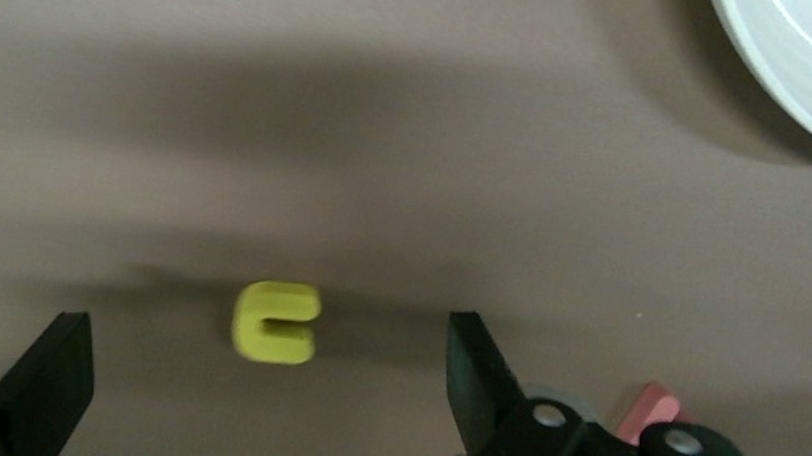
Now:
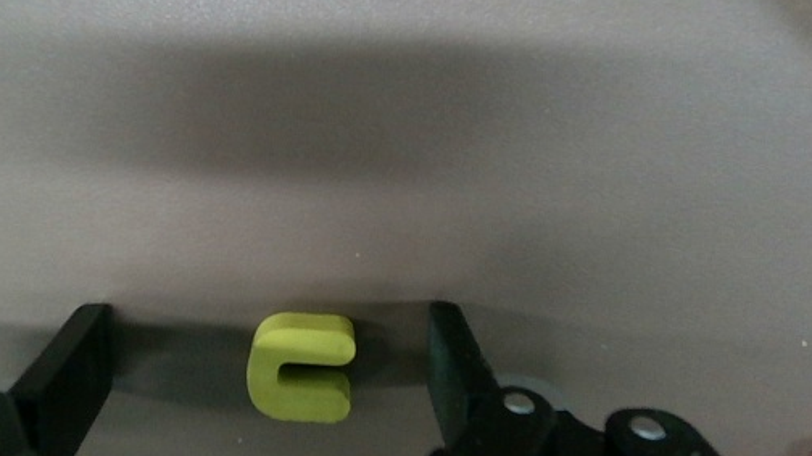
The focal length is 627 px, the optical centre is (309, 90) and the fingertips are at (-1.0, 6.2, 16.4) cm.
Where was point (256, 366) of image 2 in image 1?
[242, 319]
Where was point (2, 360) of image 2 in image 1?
[23, 306]
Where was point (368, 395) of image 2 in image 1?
[330, 342]
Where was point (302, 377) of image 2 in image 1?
[277, 329]
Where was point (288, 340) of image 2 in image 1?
[268, 301]
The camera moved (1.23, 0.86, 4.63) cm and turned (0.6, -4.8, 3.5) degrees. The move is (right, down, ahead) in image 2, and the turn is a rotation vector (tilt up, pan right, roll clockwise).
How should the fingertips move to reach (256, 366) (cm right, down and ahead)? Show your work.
Match in image 1: (242, 319)
Lens distortion: small
Corrected for the turn = (242, 319) rotated by (-0.6, 4.8, -3.5) degrees = (309, 327)
Parallax in x = 309 - 256 = 53 px
Pixels from centre = 309 - 309 = 0 px
Depth = (focal length * move right - pixels from centre * move ahead) / parallax = (627 * 1.23 - 0 * 4.63) / 53 = (771.21 - 0) / 53 = 771.21 / 53 = 14.6 cm
Right of the camera = (x - centre x) * depth / focal length = (256 - 309) * 14.6 / 627 = -1.2 cm
Down from the camera = (y - centre y) * depth / focal length = (366 - 90) * 14.6 / 627 = 6.4 cm
Offset = (right, down, depth) - fingertips = (-1.2, 6.4, 14.6) - (-1.0, 6.2, 16.4) = (-0.2, 0.2, -1.8) cm
Between the fingers? yes
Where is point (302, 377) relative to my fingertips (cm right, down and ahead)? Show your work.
Match in image 1: (277, 329)
Lens distortion: small
Corrected for the turn = (277, 329) rotated by (-0.6, 4.8, -3.5) degrees = (344, 337)
Parallax in x = 344 - 302 = 42 px
Pixels from centre = 344 - 309 = 35 px
Depth = (focal length * move right - pixels from centre * move ahead) / parallax = (627 * 1.23 - 35 * 4.63) / 42 = (771.21 - 162.05) / 42 = 609.16 / 42 = 14.5 cm
Right of the camera = (x - centre x) * depth / focal length = (302 - 309) * 14.5 / 627 = -0.2 cm
Down from the camera = (y - centre y) * depth / focal length = (377 - 90) * 14.5 / 627 = 6.6 cm
Offset = (right, down, depth) - fingertips = (-0.2, 6.6, 14.5) - (-1.0, 6.2, 16.4) = (0.8, 0.4, -1.9) cm
Between the fingers? yes
